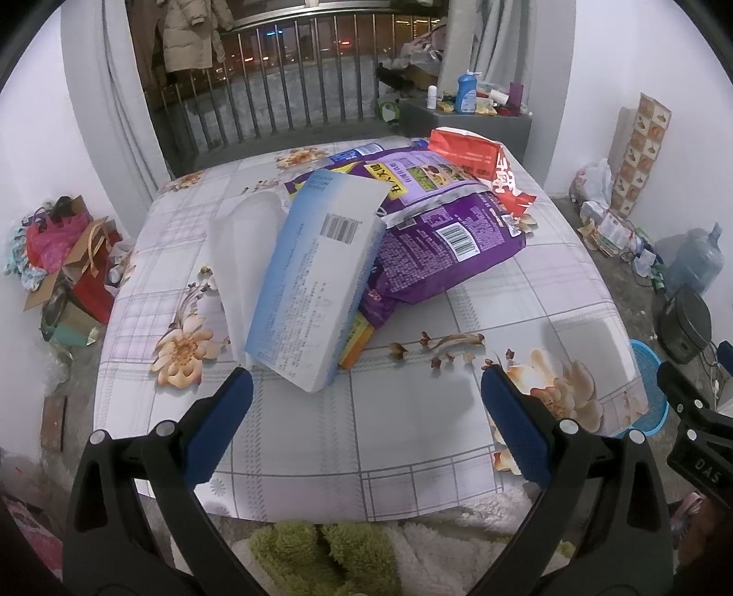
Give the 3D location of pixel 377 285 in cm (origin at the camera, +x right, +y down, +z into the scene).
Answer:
(0.7, -0.5, 21.2)

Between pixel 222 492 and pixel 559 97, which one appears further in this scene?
pixel 559 97

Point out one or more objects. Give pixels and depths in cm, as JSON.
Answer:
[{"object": "white sheet", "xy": [243, 248], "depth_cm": 22.3}, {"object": "floral tablecloth", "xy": [412, 413], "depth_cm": 19.3}, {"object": "purple bag", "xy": [440, 243], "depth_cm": 22.4}, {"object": "light blue wrapper", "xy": [316, 275], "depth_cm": 18.7}, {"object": "railing", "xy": [275, 101], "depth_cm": 183.6}]

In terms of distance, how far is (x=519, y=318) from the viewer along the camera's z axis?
240 millimetres

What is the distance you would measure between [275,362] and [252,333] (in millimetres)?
31

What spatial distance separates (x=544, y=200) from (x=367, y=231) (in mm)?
369

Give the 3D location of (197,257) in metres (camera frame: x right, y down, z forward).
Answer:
(-0.226, -0.046, 0.323)

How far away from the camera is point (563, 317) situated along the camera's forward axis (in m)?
0.24

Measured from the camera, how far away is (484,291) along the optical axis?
0.864 ft

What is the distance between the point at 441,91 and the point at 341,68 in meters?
1.21

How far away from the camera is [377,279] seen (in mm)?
213

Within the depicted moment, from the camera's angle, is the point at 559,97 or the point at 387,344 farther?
the point at 559,97

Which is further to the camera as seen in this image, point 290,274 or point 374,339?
point 374,339

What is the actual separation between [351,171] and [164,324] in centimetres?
26.2

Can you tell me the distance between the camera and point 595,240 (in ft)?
3.15

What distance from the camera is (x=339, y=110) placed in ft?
6.62

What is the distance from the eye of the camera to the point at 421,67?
1.21 meters

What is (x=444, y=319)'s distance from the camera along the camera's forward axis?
0.25 meters
